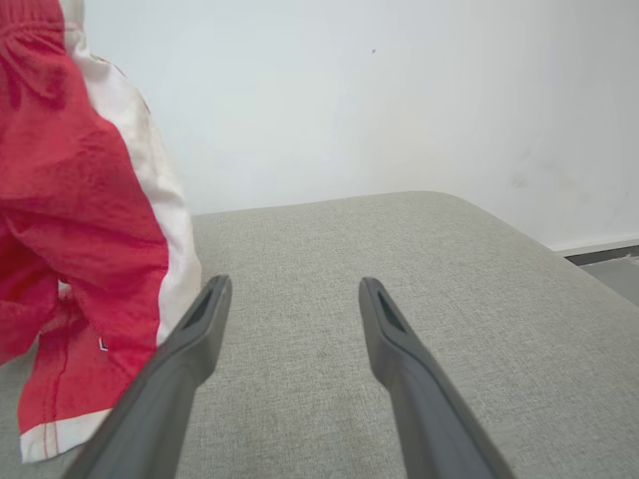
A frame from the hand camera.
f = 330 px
Depth-wise, the spot at pixel column 457, row 220 or the spot at pixel column 168, row 124: which comes first? The spot at pixel column 457, row 220.
How far off is the spot at pixel column 495, row 255 from the spot at pixel column 168, row 124? Roughly is fine. 51 centimetres.
Roughly how far is the spot at pixel column 173, row 200 from the spot at pixel column 442, row 203 in the actual scene? Roughly is fine. 38 centimetres.
Is the spot at pixel column 173, row 200 more than 7 centimetres from where the picture was taken? True or false? True.
When you look at this picture and think about how far things are from the camera, which would you say is nearer, the spot at pixel column 570, row 182 or the spot at pixel column 540, row 78? The spot at pixel column 540, row 78.
Of the spot at pixel column 495, row 255 and the spot at pixel column 442, row 203, which is a longer way from the camera? The spot at pixel column 442, row 203.
distance from the spot at pixel column 457, row 220 to the spot at pixel column 540, row 78? Roughly is fine. 45 centimetres.
